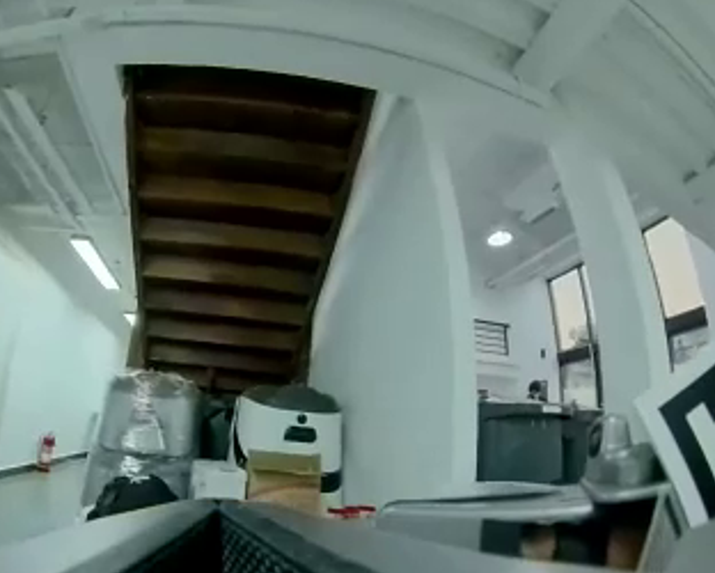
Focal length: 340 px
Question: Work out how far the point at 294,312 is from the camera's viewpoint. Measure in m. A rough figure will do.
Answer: Close to 2.49 meters.

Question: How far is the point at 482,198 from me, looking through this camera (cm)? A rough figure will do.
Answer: Its depth is about 656 centimeters.

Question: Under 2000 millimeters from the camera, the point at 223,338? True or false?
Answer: false

